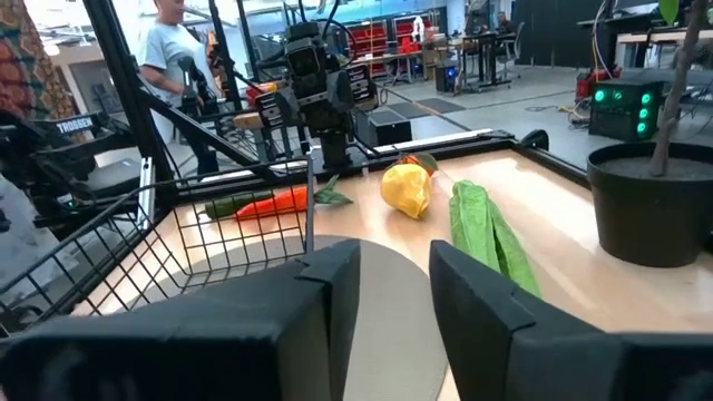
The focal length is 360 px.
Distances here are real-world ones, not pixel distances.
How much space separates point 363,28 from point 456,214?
16.005ft

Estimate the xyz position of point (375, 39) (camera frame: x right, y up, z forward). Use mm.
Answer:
(270, 2157, 4818)

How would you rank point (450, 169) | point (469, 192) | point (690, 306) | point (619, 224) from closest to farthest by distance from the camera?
point (690, 306) < point (619, 224) < point (469, 192) < point (450, 169)

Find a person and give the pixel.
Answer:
(173, 50)

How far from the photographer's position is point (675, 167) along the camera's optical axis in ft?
1.171

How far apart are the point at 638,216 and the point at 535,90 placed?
15.865ft

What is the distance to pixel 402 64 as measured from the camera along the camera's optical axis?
5074 millimetres

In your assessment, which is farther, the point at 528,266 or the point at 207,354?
the point at 528,266

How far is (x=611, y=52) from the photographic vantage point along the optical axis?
351.2 cm

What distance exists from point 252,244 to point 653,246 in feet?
1.596

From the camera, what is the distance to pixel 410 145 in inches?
33.45

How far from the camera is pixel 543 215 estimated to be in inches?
19.20

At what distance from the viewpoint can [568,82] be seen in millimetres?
4633

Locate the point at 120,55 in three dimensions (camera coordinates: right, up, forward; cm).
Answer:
(-47.1, 29.0, 71.3)

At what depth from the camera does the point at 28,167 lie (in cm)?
72.8

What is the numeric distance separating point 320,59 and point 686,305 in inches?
21.54

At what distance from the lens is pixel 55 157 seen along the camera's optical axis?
0.740m

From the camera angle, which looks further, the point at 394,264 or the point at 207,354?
the point at 394,264
